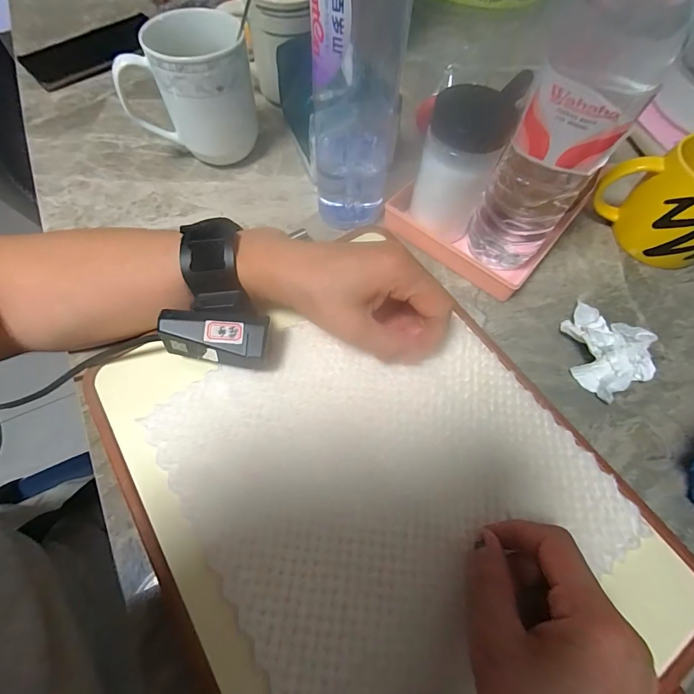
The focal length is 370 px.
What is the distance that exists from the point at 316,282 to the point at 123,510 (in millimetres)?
192

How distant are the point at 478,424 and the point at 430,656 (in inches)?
5.16

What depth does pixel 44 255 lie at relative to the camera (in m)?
0.246

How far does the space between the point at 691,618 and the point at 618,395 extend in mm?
140

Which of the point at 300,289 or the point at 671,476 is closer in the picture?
the point at 300,289

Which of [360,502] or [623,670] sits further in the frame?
[360,502]

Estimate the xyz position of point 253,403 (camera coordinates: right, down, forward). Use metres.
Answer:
(-0.063, 0.038, 0.253)

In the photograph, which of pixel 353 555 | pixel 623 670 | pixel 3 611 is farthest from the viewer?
pixel 3 611

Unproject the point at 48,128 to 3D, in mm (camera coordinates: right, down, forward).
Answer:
(-317, -231, 396)

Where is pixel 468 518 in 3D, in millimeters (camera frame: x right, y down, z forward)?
(74, 104, 226)

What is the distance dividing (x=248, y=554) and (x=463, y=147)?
31.1 centimetres

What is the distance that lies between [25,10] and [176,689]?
76.3 cm

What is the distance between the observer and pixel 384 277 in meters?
0.223

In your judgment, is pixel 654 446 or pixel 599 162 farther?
pixel 654 446

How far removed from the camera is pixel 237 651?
7.72 inches

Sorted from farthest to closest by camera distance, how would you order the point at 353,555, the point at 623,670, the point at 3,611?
the point at 3,611, the point at 353,555, the point at 623,670

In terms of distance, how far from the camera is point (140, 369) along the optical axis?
266mm

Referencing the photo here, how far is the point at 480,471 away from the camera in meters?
0.238

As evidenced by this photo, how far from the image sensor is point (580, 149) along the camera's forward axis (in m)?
0.228

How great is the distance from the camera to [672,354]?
306 millimetres

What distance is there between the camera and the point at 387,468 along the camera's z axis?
23.9 cm

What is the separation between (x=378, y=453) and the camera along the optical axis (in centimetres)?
24.2

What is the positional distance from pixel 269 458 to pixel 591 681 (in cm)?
18.1
